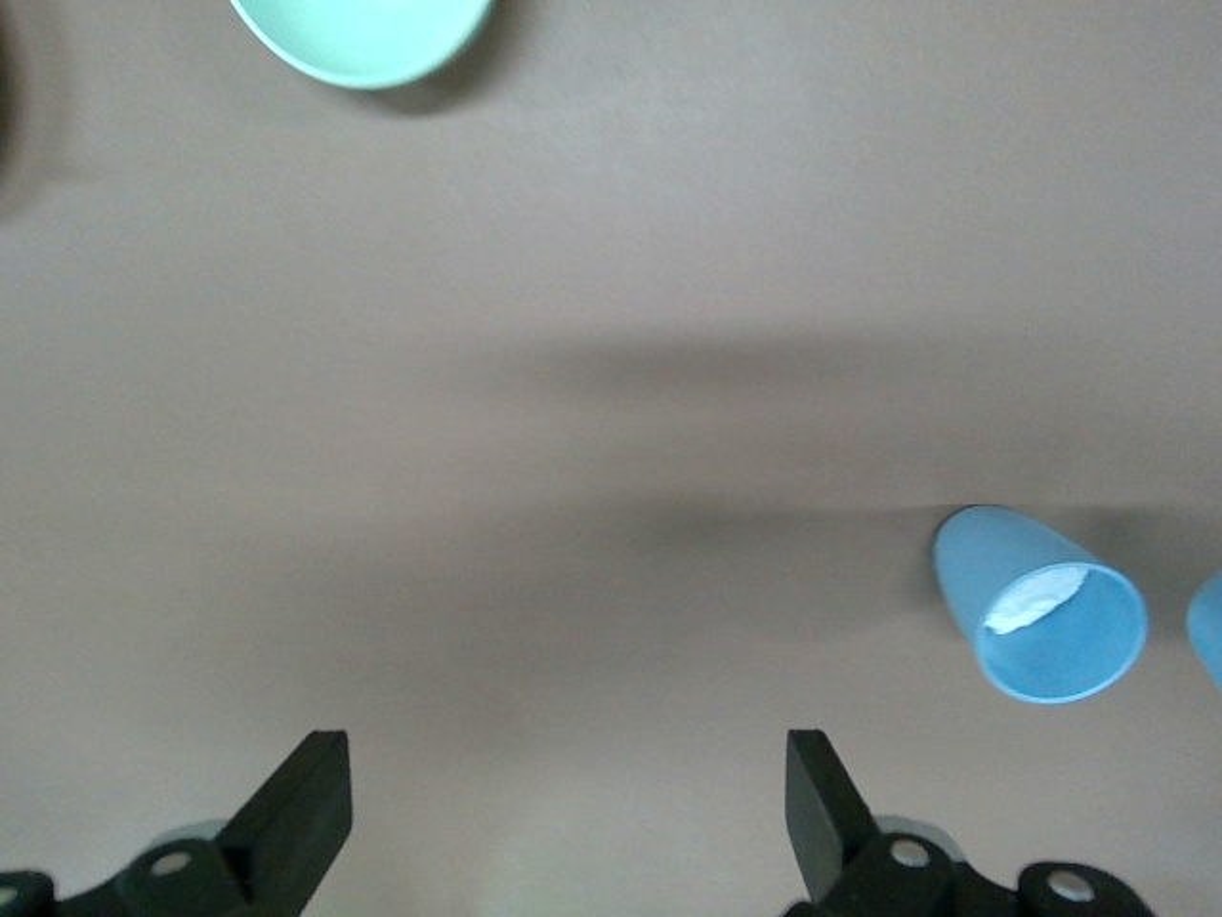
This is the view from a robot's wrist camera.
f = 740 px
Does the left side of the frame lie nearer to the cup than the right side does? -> no
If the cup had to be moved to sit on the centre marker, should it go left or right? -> left
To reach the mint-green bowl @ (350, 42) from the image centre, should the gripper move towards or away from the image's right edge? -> away from
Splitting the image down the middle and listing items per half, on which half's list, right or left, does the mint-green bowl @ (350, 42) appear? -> left
